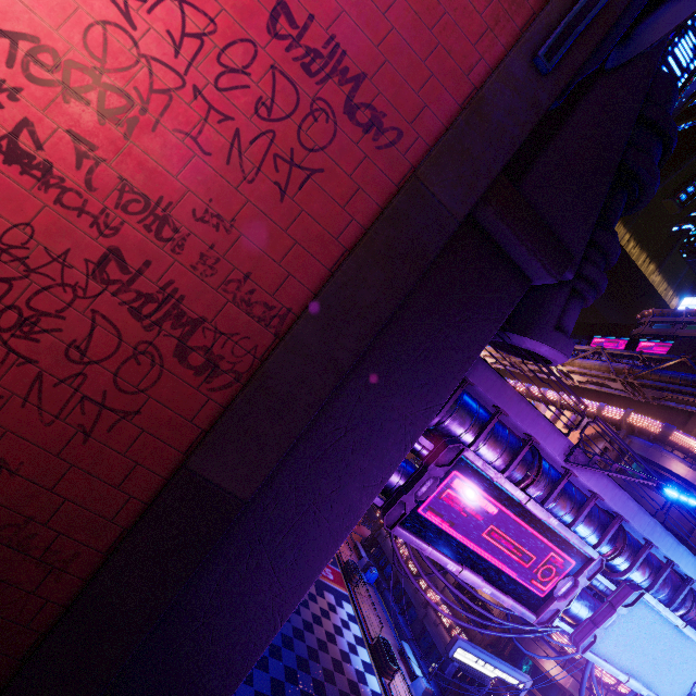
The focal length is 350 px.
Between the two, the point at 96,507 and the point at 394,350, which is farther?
the point at 394,350

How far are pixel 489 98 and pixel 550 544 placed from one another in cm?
1194

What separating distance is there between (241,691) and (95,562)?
1464 cm

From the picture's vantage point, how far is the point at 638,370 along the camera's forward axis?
2114 centimetres

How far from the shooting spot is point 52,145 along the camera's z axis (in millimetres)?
4965

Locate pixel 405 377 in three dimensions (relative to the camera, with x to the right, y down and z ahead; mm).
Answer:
(1273, 667, 7758)

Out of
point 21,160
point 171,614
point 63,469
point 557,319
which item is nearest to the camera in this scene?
point 21,160

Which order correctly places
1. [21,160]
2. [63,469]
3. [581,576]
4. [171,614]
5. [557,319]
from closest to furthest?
1. [21,160]
2. [63,469]
3. [171,614]
4. [557,319]
5. [581,576]

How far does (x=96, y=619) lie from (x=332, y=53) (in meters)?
9.91

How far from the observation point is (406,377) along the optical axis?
7.77 metres

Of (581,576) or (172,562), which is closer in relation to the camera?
(172,562)

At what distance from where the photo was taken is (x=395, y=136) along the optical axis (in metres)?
6.27

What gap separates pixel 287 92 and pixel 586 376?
27.1 meters

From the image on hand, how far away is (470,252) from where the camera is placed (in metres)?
7.88

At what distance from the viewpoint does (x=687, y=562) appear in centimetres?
1279

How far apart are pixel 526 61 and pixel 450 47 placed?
4.78 feet

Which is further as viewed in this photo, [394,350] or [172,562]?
[394,350]

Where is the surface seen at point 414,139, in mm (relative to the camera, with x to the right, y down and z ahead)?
(1225, -3815, 6375)

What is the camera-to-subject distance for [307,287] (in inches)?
241

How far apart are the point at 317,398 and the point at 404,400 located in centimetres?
253

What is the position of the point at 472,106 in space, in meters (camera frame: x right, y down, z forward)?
(2.24, -4.36, 6.27)

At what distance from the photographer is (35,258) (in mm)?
5043

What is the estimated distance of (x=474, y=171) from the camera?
252 inches
